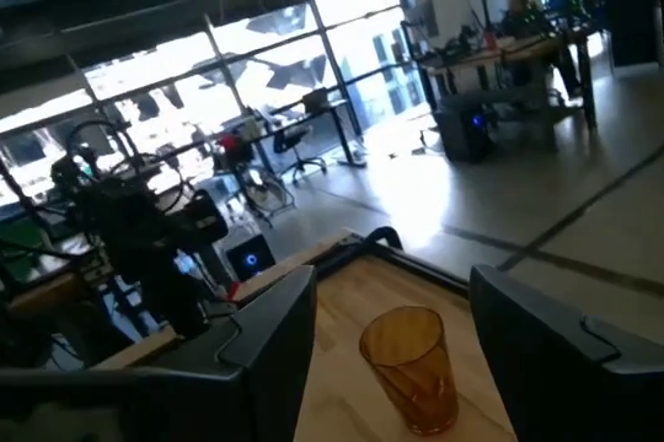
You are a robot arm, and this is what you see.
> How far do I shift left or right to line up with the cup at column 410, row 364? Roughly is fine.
Right by 3 centimeters
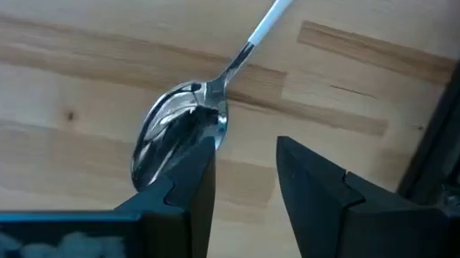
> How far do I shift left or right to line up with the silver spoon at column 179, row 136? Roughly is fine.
Left by 3 centimeters
